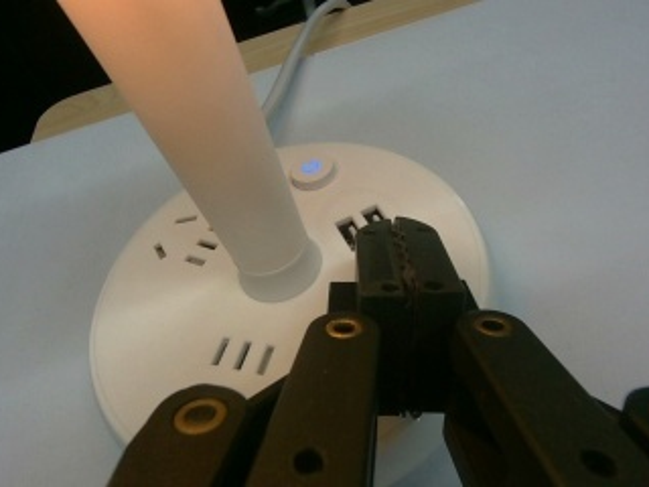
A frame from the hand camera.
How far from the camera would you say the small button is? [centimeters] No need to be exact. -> 15 centimeters
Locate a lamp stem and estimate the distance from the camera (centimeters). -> column 195, row 132, 8 centimeters
